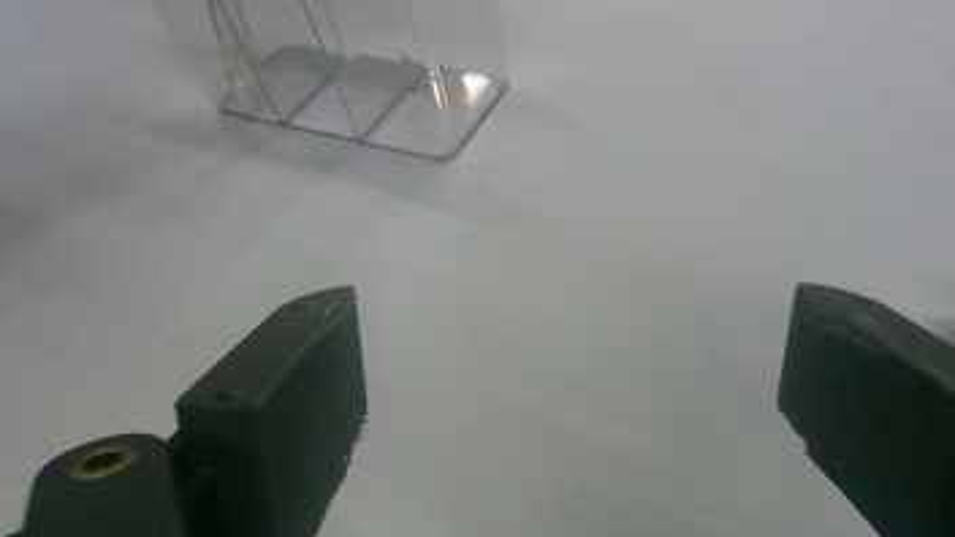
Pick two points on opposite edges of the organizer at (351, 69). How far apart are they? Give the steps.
Actual size: about 13.3 cm
Opposite edges: (199, 80), (505, 80)
Apparent size = 505 - 199 = 306 px
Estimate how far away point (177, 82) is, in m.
0.288
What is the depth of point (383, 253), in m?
0.208
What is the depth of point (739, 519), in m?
0.145
